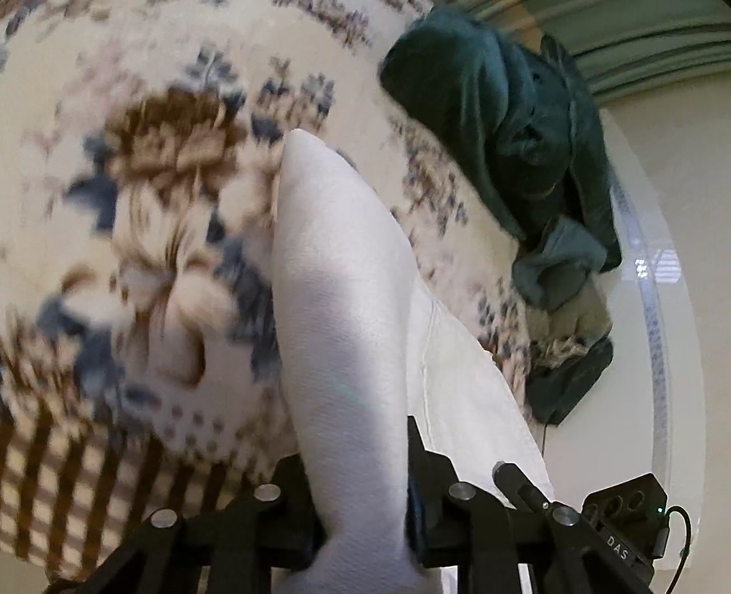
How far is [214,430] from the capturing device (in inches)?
9.61

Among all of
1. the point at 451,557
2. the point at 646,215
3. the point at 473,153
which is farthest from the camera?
the point at 646,215

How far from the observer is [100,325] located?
0.656 ft

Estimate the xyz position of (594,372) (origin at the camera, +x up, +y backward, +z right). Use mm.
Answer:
(-166, -670, 550)

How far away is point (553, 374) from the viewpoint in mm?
661

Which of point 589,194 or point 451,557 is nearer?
point 451,557

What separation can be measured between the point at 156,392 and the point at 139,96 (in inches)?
11.37

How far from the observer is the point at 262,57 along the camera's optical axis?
1.188 feet

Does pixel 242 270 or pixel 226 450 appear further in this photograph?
pixel 242 270

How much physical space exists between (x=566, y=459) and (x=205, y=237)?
36.67 inches

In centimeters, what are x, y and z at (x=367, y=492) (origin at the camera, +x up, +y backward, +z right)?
(-4.5, -6.9, 0.0)

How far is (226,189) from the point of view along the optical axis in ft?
0.978

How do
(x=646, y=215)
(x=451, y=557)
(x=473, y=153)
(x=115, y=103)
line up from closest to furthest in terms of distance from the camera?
1. (x=451, y=557)
2. (x=115, y=103)
3. (x=473, y=153)
4. (x=646, y=215)

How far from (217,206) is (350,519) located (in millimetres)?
294

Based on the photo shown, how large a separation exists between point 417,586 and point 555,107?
857 millimetres

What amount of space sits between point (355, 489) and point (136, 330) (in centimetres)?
23.1

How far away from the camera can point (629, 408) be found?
2.160 ft

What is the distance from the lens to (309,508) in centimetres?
7.3

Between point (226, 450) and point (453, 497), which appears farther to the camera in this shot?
point (226, 450)

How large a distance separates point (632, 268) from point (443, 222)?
2.456 feet

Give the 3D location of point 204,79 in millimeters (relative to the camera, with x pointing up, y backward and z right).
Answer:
(254, -300, -179)

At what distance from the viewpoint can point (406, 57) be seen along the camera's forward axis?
497 millimetres

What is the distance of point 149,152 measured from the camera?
0.817ft
